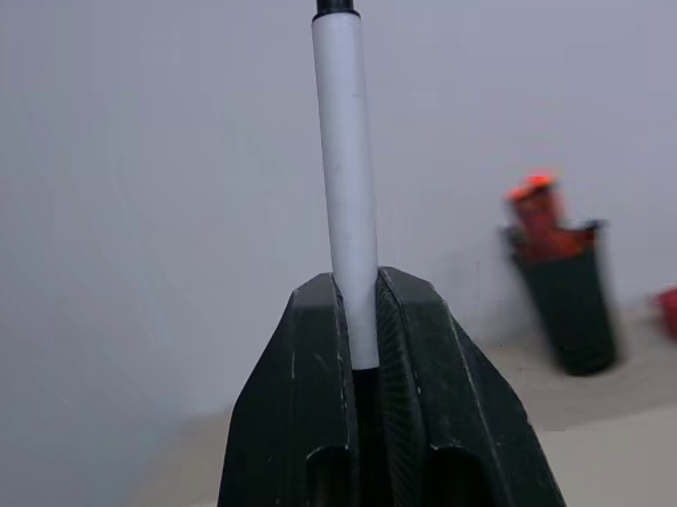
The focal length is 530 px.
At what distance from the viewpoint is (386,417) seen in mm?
73

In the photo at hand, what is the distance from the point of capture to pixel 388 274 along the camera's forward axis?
0.092 meters

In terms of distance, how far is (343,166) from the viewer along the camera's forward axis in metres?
0.095

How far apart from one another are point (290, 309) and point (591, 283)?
454 millimetres

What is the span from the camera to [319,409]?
63 mm

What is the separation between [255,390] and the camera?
0.068m

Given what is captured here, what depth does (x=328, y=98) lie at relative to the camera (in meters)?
0.096

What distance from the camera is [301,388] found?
6.6cm

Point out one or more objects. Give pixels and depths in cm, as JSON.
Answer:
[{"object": "white marker", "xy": [345, 175], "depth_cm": 9.5}]

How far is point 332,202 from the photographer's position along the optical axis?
0.316 feet

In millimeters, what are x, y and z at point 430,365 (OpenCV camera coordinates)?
(12, 14, 68)

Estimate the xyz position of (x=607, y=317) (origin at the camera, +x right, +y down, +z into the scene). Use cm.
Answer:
(24.2, 5.8, 48.4)
